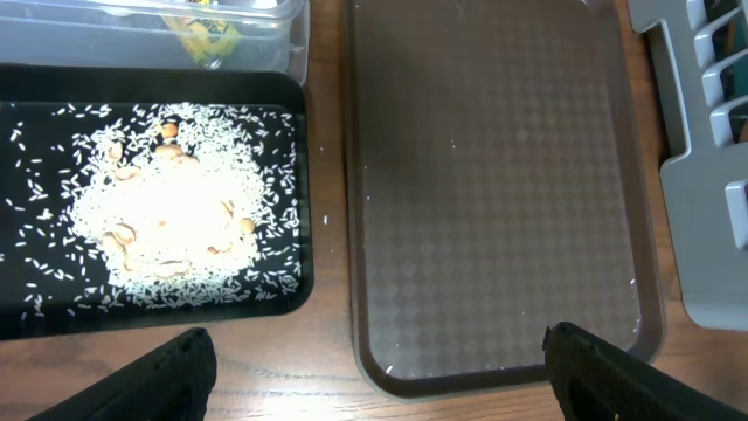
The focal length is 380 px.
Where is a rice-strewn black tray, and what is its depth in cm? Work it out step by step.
Location: (61, 103)
Opposite edges: (156, 71), (156, 324)
Size in pixels = 324 - 71 = 253 px
Actual size: about 19.0 cm
Depth = focal length * actual size / size in pixels = 380 * 19.0 / 253 = 28.5 cm
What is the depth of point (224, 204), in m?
0.307
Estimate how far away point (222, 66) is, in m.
0.294
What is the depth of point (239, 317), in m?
0.296
